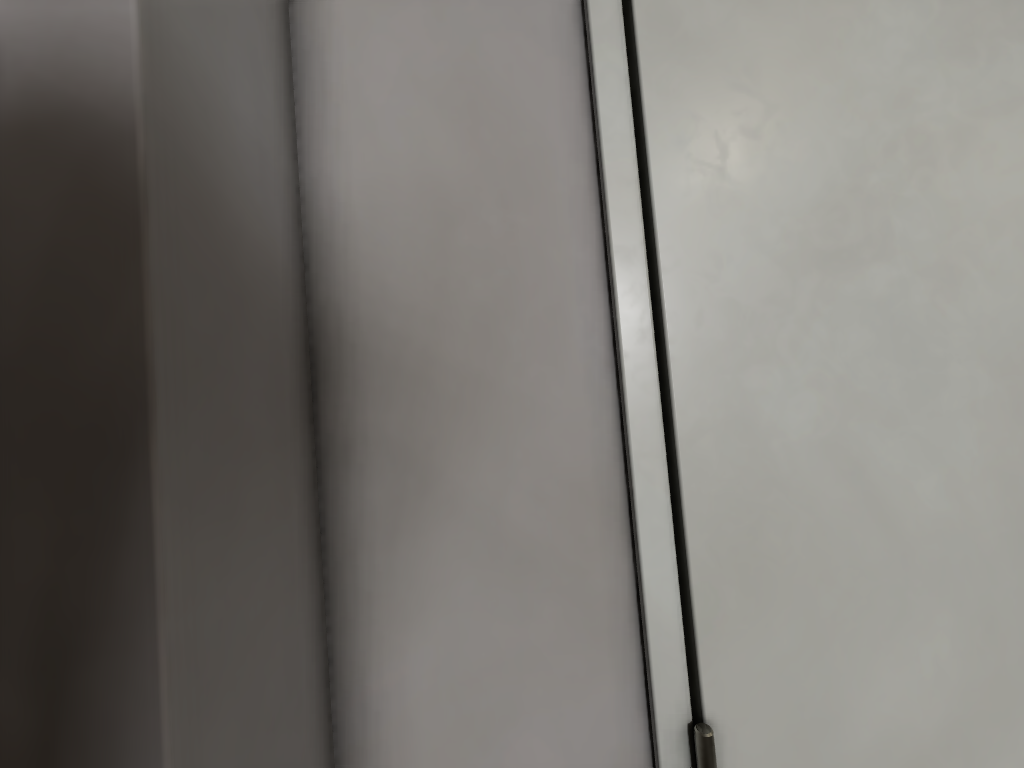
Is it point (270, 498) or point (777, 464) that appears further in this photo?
point (777, 464)

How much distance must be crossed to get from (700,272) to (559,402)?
0.15 metres

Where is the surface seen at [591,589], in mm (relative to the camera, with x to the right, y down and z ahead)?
(64, 165, 334)

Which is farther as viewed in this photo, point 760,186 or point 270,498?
point 760,186

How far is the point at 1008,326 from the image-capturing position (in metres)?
0.33

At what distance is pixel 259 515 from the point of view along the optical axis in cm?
25.1

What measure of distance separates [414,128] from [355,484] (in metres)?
0.30

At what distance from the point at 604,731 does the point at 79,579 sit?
1.164 ft

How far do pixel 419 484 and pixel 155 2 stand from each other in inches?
12.32

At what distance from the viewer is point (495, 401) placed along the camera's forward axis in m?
0.34

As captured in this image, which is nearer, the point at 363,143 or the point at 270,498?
the point at 270,498

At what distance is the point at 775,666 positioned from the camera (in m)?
0.32

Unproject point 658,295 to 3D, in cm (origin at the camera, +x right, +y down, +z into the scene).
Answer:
(11.7, -7.1, 33.3)

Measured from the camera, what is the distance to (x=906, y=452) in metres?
0.33

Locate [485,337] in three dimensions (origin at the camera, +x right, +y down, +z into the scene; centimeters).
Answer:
(-2.2, -3.8, 34.1)

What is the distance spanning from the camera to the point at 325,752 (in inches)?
12.14

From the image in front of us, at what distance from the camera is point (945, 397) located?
32.9 centimetres

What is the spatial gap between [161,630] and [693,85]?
19.01 inches

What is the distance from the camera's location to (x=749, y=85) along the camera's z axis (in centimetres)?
33.8

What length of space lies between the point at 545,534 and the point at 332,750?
0.23 m

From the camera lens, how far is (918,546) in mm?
323
